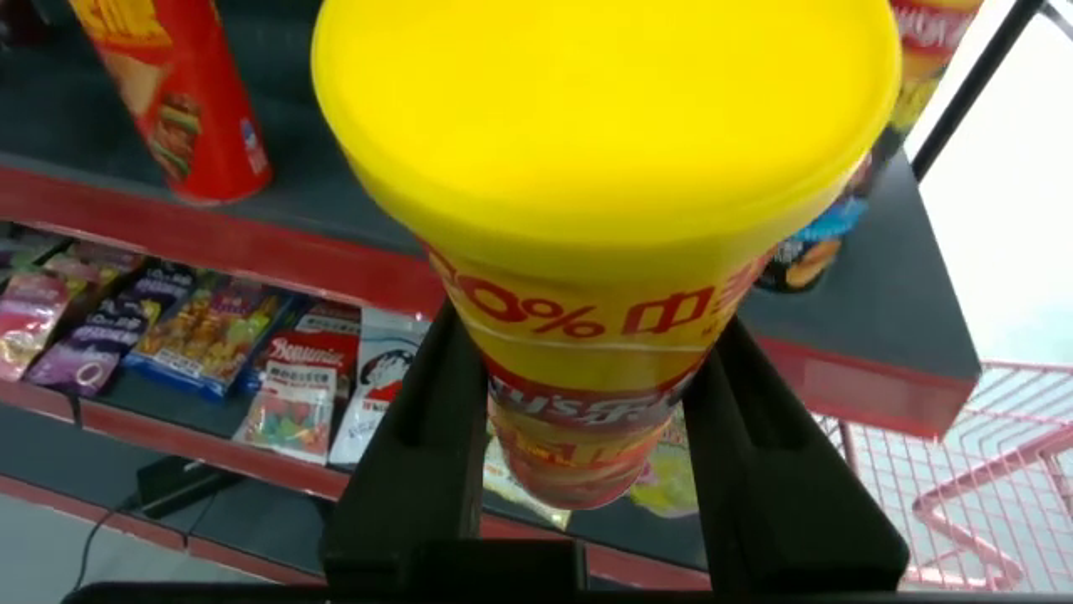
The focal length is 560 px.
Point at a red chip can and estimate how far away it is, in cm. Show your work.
Pixel: (158, 39)
Edges: (131, 113), (231, 59)
Apparent span = sqrt((231 - 131)^2 + (113 - 59)^2) = 114 px
Real span ≈ 6.4 cm
Distance = focal length * real span / apparent span = 560 * 6.4 / 114 = 31.4 cm
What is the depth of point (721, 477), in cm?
8.9
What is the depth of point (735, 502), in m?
0.08
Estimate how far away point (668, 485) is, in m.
0.62
